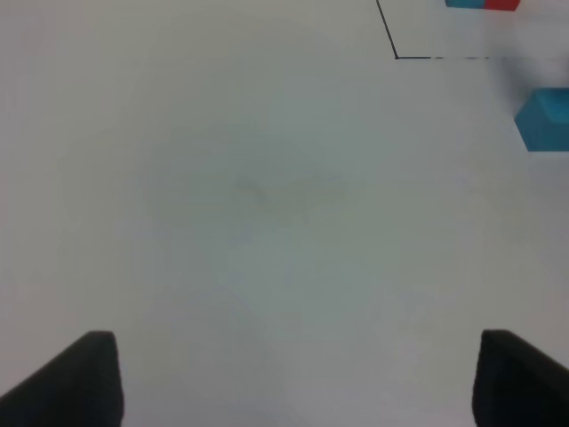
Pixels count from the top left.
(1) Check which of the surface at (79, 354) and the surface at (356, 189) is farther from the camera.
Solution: the surface at (356, 189)
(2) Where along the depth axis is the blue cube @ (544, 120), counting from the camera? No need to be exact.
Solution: 18 inches
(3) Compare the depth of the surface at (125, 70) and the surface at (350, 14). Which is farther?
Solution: the surface at (350, 14)
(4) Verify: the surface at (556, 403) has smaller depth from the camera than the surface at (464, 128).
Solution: yes
